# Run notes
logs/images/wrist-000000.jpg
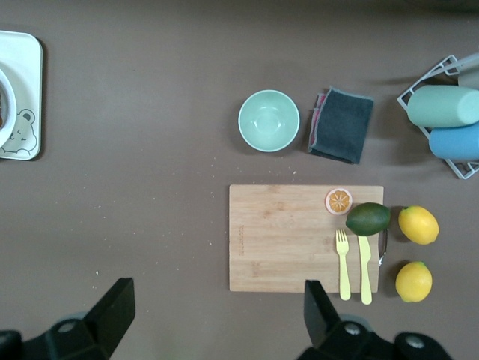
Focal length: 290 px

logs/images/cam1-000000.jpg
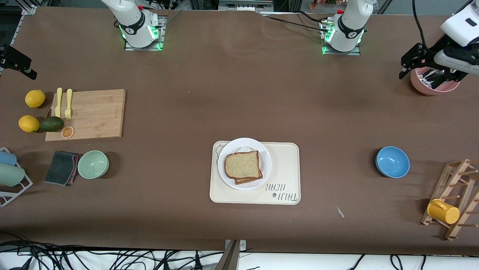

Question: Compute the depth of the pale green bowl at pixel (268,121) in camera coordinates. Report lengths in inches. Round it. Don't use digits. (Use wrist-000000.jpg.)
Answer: twenty-four inches

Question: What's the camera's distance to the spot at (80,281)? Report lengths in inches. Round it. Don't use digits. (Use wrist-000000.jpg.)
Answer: twenty-six inches

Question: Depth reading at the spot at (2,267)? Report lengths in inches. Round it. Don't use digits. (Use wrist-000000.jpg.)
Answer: twenty-six inches

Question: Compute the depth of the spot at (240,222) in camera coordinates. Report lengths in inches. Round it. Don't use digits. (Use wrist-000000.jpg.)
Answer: twenty-five inches

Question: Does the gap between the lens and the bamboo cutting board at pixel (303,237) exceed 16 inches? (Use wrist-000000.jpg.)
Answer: yep

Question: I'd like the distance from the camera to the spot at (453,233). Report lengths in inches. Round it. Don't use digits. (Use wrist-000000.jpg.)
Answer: twenty-five inches

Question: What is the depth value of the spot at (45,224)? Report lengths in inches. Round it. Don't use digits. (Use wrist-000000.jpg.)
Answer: twenty-six inches

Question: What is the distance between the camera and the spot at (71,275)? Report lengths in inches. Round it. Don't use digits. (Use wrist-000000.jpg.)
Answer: twenty-six inches

